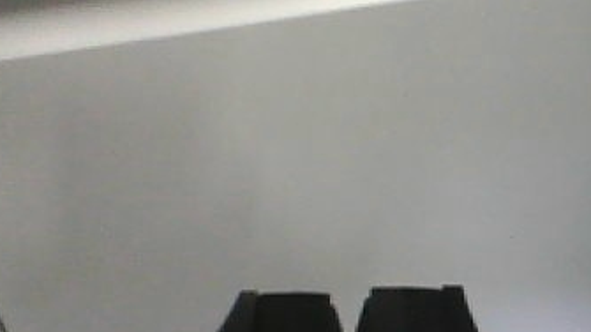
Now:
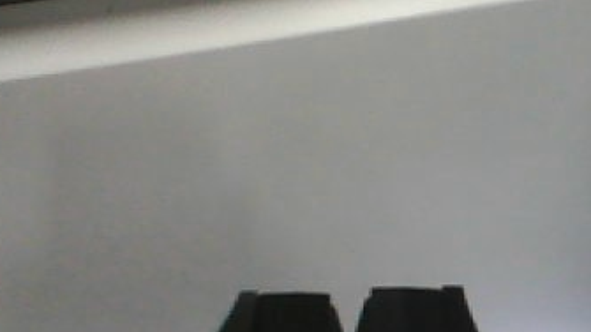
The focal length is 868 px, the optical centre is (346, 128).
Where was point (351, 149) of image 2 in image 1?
[355, 127]
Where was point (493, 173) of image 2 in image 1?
[493, 153]
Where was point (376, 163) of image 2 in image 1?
[379, 141]
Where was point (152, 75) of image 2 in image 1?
[163, 52]
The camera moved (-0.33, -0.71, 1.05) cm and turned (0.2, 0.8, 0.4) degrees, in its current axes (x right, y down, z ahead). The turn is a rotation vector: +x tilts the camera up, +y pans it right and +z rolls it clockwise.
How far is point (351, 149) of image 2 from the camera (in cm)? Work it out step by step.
Match in image 1: (355, 127)
Lens distortion: small
Without the rotation = (355, 127) rotated by (-0.2, -0.8, -0.4) degrees = (343, 130)
Parallax in y = 130 − 149 = -19 px
Pixels from centre = 130 − 128 = 2 px
Depth = (focal length × move down − pixels from centre × move ahead) ÷ parallax = (868 × (-0.71) − 2 × 1.05) ÷ (-19) = (-616.28 − 2.1) ÷ (-19) = -618.38 ÷ (-19) = 32.5 cm
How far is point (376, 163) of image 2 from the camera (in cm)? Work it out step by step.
Match in image 1: (379, 141)
Lens distortion: small
Without the rotation = (379, 141) rotated by (-0.2, -0.8, -0.4) degrees = (367, 144)
Parallax in y = 144 − 163 = -19 px
Pixels from centre = 144 − 128 = 16 px
Depth = (focal length × move down − pixels from centre × move ahead) ÷ parallax = (868 × (-0.71) − 16 × 1.05) ÷ (-19) = (-616.28 − 16.8) ÷ (-19) = -633.08 ÷ (-19) = 33.3 cm
